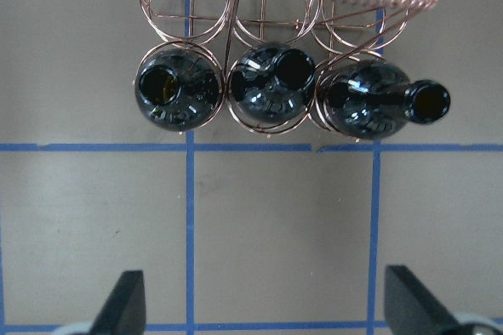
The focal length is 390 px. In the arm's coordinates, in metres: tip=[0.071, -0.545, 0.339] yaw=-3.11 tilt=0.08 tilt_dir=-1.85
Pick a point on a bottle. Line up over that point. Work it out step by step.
Bottle: at (368, 99)
Spot straight below the gripper: (237, 171)
Gap right in the image ≈ 0.102 m
Gap up in the image ≈ 0.080 m
Image right, in the arm's axes = (cos(yaw), sin(yaw)) = (cos(-3.11), sin(-3.11)) = (-1.000, -0.032)
Image up, in the arm's axes = (-sin(yaw), cos(yaw)) = (0.032, -1.000)
Move = gap right × image right + gap up × image up = 0.102 × (-1.000, -0.032) + 0.080 × (0.032, -1.000) = (-0.099, -0.083) m
New position = tip + move = (0.071, -0.545) + (-0.099, -0.083) = (-0.028, -0.628) m
Distance to move = √((-0.099)² + (-0.083)²) = 0.129 m
Already lined up (within 0.02 m)? 0.129 ≥ 0.02, so no
